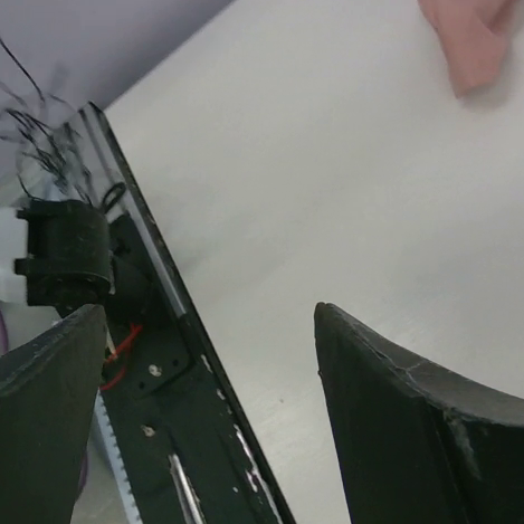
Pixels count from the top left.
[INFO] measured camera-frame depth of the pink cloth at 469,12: 370 millimeters.
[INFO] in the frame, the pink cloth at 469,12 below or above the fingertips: Above.
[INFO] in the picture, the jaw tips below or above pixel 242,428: Above.
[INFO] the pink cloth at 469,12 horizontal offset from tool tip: 200 millimeters right.
